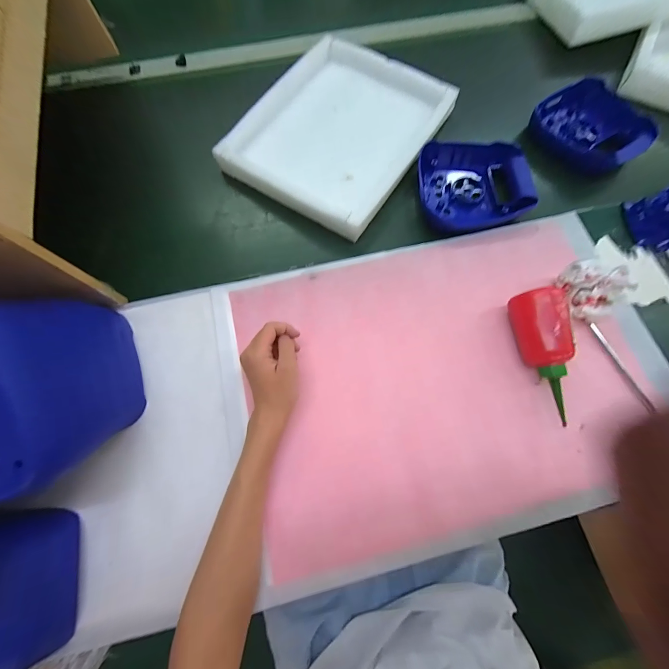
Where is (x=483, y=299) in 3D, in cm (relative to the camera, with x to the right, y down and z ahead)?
(21.9, -5.1, 43.8)

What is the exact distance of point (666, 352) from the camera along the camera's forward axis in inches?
16.48

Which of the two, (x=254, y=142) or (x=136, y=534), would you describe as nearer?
(x=136, y=534)

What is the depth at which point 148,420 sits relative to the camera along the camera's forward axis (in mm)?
392

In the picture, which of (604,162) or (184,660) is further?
(604,162)

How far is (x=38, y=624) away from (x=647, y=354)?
2.632 ft

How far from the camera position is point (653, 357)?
428mm

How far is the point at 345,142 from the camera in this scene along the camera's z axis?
1.860ft

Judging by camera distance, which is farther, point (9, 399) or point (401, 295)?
point (401, 295)

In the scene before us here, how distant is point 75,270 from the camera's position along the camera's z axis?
1.178ft

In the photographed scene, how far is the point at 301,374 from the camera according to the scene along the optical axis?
0.40m

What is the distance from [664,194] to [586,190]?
0.11 metres

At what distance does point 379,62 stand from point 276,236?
414mm

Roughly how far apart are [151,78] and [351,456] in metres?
0.80

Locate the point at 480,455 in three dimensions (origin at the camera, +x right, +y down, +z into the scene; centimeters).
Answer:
(18.2, 15.1, 37.4)

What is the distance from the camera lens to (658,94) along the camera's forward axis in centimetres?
57.7

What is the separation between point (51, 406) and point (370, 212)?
0.45 metres

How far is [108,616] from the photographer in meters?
0.34

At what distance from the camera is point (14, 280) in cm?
35.8

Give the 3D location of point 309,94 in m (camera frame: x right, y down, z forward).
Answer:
(-0.049, -0.459, 0.572)

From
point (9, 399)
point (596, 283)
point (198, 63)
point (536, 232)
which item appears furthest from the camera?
point (198, 63)

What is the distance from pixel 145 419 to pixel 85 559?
15.9cm

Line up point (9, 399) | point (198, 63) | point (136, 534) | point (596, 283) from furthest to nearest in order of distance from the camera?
point (198, 63)
point (596, 283)
point (136, 534)
point (9, 399)
